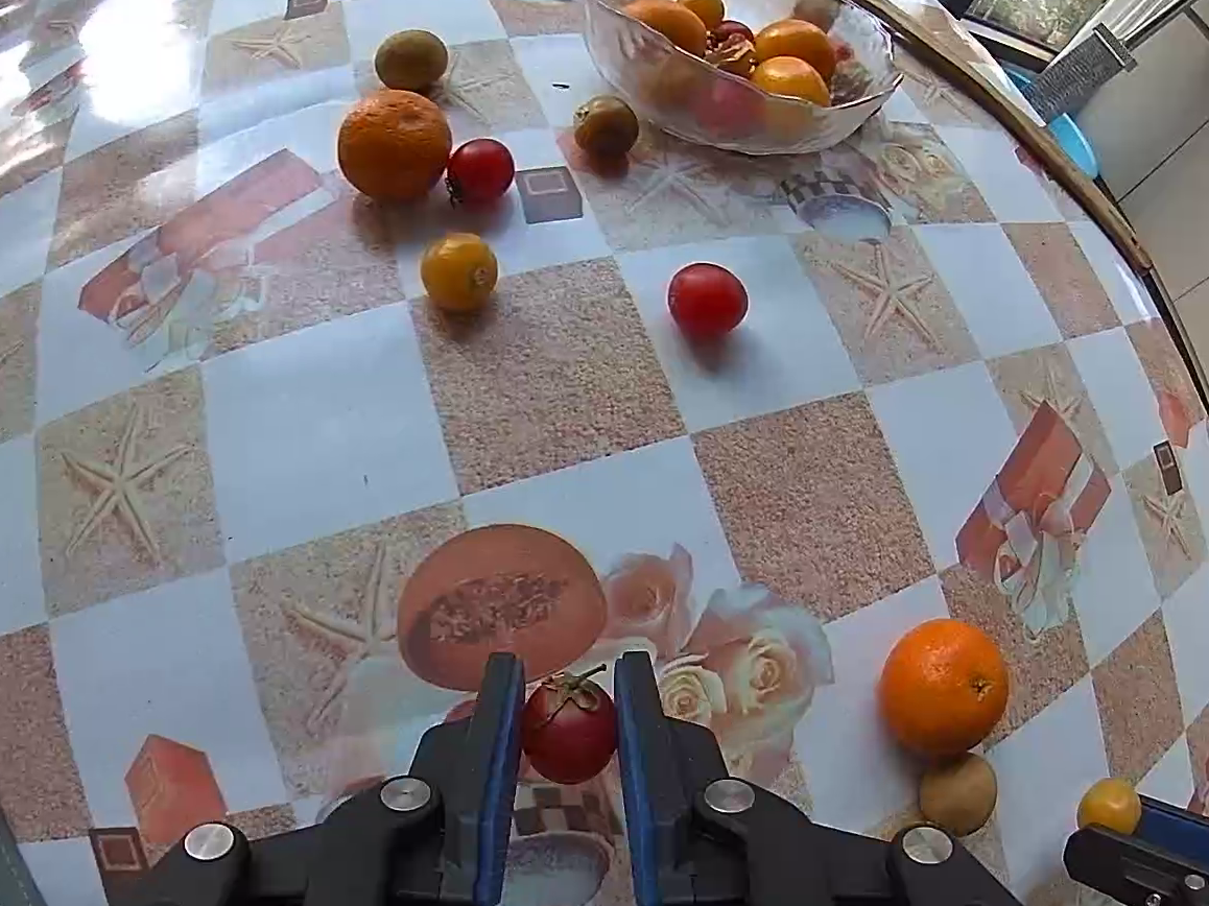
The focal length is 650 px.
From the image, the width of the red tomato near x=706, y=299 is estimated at 0.023 metres.
